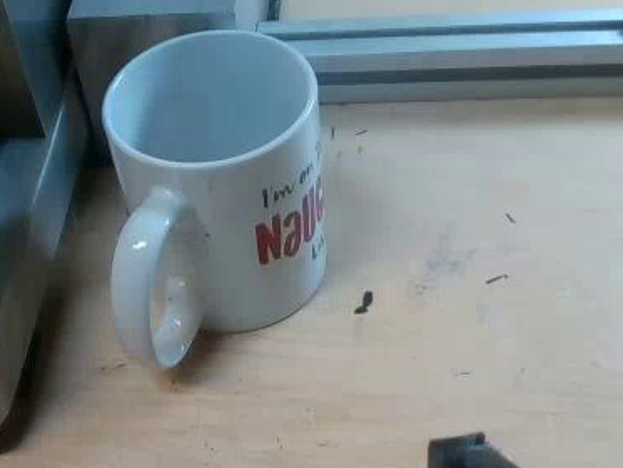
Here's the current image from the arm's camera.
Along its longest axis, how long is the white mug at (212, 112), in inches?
4.8 in.

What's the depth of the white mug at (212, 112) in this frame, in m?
0.427 m.

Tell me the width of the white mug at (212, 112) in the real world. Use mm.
77 mm.

